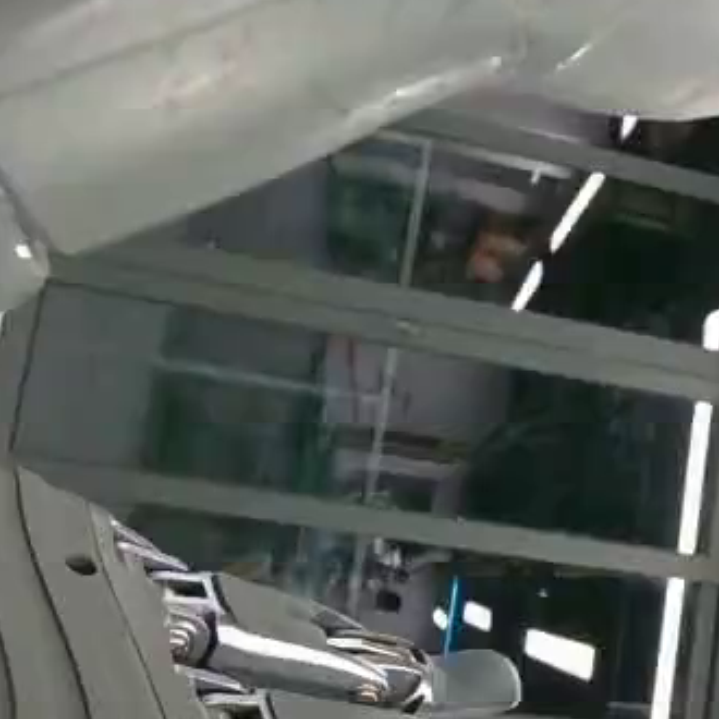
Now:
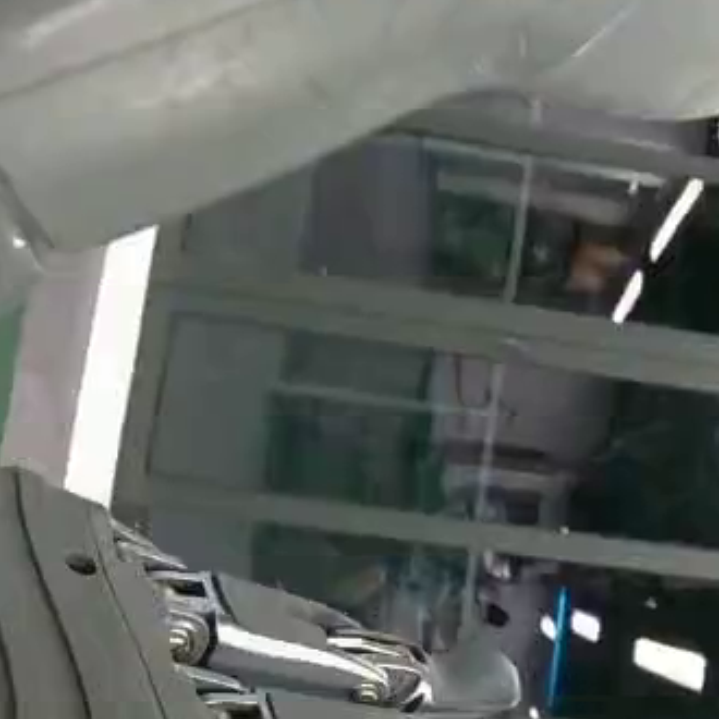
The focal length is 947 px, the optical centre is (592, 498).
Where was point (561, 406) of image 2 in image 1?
[455, 393]
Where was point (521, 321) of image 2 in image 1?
[418, 306]
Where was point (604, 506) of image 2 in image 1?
[497, 494]
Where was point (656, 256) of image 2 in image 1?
[556, 246]
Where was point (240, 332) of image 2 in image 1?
[120, 305]
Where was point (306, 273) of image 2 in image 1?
[192, 247]
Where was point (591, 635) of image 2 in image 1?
[482, 623]
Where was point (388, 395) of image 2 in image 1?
[278, 376]
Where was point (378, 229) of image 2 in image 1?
[269, 206]
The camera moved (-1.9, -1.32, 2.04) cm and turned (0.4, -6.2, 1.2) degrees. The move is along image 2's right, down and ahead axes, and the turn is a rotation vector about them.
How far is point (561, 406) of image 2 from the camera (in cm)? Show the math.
Same point in image 1: (455, 393)
Lens distortion: small
With the camera's turn undone = (455, 393) rotated by (-0.4, 6.2, -1.2) degrees = (556, 402)
Parallax in x = 556 - 561 = -5 px, too small to triangulate
Estimated depth ≈ 315.4 cm
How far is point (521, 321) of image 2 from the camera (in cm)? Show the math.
Same point in image 1: (418, 306)
Lens distortion: small
With the camera's turn undone = (418, 306) rotated by (-0.4, 6.2, -1.2) degrees = (519, 318)
Parallax in y = 318 - 321 = -3 px, too small to triangulate
Estimated depth ≈ 312.6 cm
